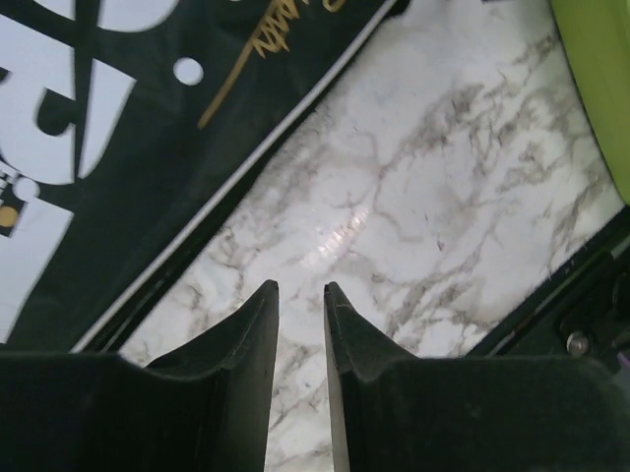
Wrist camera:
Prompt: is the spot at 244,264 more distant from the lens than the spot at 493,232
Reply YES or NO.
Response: NO

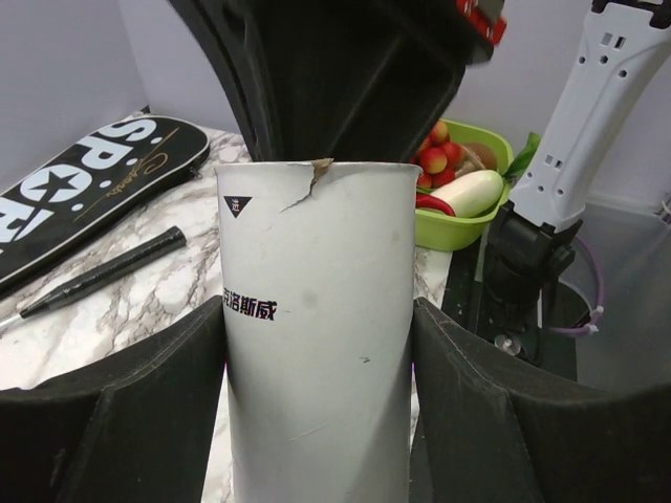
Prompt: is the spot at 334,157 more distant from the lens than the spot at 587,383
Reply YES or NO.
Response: NO

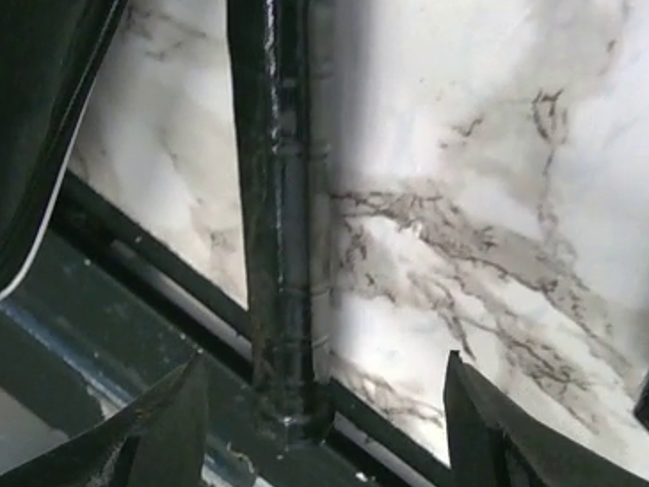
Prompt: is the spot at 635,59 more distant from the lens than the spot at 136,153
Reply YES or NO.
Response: NO

